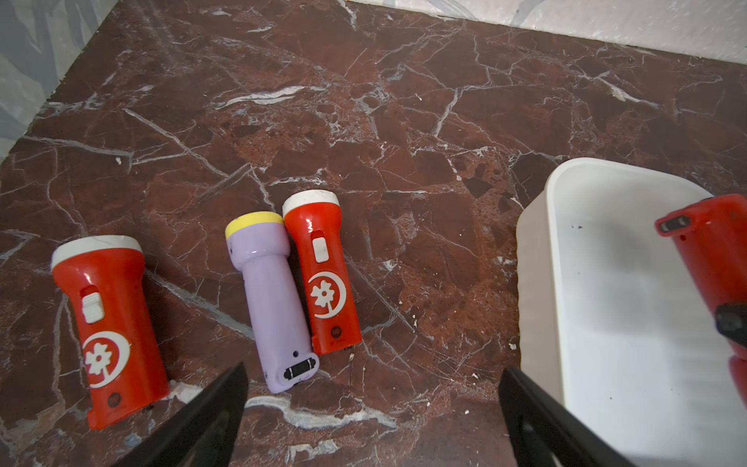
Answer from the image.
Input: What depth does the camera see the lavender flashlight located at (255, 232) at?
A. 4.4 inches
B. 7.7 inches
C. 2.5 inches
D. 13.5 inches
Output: B.
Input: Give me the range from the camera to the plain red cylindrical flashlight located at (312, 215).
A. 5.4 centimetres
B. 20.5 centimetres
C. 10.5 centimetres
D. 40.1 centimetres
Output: B.
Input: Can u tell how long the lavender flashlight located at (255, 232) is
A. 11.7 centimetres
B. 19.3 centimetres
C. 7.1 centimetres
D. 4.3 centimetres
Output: A.
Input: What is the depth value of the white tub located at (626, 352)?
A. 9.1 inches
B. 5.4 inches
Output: A.
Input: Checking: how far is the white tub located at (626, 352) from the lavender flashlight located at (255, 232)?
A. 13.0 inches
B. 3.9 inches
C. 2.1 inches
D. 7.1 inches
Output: A.
